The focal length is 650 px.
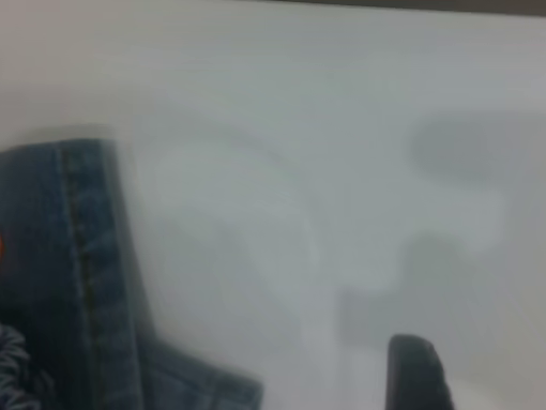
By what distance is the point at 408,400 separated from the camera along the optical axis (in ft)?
0.320

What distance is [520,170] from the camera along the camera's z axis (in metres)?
0.292

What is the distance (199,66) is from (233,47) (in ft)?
0.061

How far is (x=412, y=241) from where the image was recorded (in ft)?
0.971

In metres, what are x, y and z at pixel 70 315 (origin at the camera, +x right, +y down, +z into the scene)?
(-0.092, 0.050, 0.300)

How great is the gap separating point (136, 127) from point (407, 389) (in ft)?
0.785

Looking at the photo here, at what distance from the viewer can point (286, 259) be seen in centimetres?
30.3

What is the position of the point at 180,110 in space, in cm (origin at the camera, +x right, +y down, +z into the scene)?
(-4.4, -4.5, 31.2)

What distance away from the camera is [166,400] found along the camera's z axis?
0.295 metres

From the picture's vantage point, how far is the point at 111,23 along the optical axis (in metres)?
0.318

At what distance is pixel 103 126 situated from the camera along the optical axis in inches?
12.45

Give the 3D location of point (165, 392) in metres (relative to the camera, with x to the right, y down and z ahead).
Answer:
(-0.048, 0.084, 0.296)

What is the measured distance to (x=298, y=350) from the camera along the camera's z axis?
30.0cm

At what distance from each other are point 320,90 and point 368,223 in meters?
0.066

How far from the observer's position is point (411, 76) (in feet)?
0.983

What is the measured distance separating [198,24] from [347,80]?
76mm

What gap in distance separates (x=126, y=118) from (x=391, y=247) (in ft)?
0.458

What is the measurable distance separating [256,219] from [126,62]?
9.8 centimetres
